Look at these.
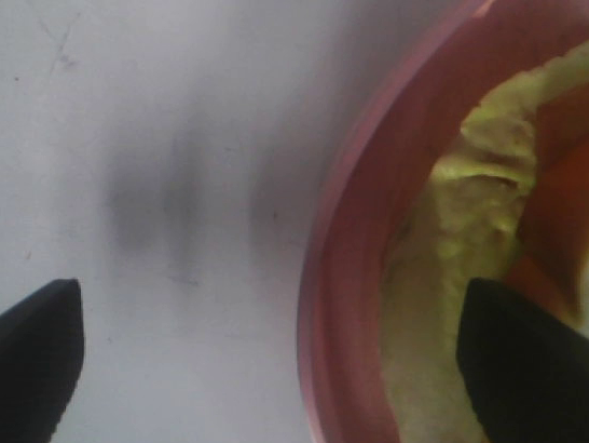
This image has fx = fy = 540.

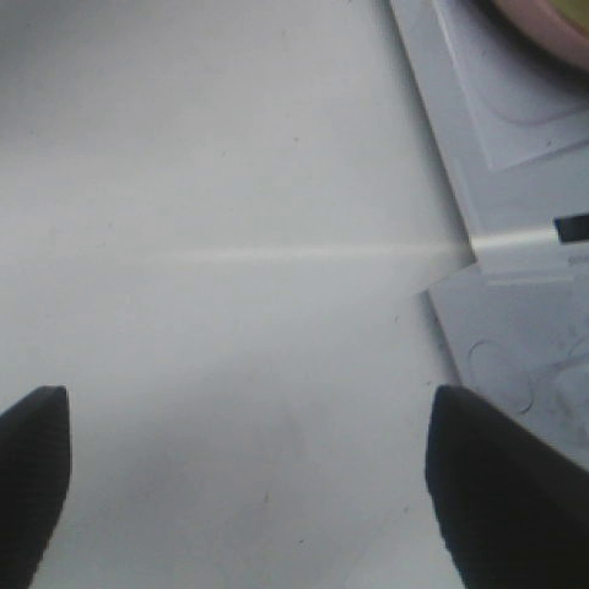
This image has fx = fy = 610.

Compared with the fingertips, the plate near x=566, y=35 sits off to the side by 13 centimetres right.
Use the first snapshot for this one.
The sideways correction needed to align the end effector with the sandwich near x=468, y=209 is 5 centimetres right.
